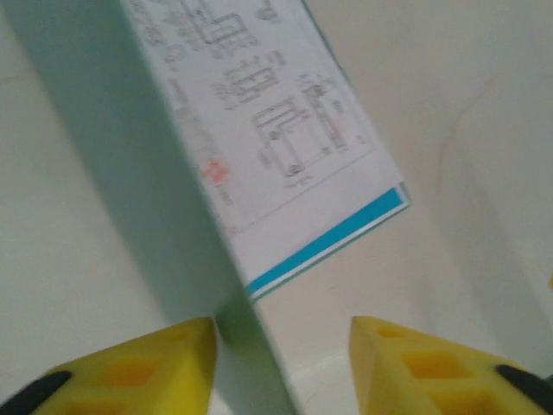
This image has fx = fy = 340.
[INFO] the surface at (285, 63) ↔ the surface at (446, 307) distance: 28.9 cm
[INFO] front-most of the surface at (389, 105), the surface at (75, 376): the surface at (75, 376)
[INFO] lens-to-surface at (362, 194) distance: 32.9 cm
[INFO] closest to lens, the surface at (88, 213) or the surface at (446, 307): the surface at (88, 213)
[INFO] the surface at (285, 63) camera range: 32.6 cm
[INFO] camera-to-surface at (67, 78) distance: 28.0 cm
